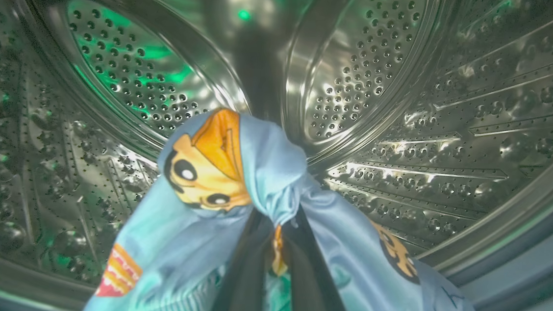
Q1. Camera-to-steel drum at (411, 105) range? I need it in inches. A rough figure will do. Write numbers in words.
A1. Fourteen inches

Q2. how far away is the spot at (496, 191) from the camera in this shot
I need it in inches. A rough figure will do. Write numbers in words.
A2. Nine inches

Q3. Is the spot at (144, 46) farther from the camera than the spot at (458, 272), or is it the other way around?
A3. The spot at (144, 46)

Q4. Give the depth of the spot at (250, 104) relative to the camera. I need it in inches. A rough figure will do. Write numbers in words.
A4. Fourteen inches

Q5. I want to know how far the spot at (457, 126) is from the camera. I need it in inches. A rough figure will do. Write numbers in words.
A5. Eleven inches

